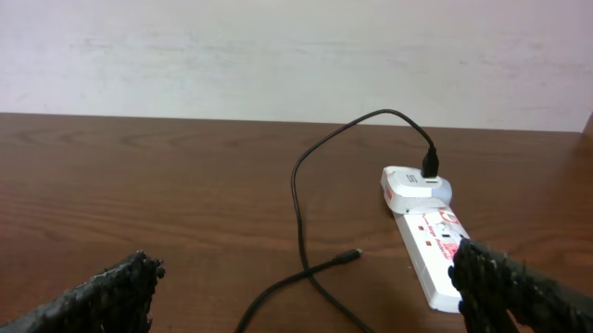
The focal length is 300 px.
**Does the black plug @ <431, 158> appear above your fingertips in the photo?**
Yes.

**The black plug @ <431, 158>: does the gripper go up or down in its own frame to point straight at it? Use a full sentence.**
In the gripper's own frame, pointing straight at the black plug @ <431, 158> requires the gripper to move down.

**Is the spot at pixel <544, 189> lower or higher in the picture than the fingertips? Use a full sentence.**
The spot at pixel <544, 189> is higher in the picture.

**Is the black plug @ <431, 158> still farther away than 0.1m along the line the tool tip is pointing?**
yes

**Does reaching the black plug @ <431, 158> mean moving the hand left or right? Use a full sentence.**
To center on the black plug @ <431, 158>, the arm must translate right.

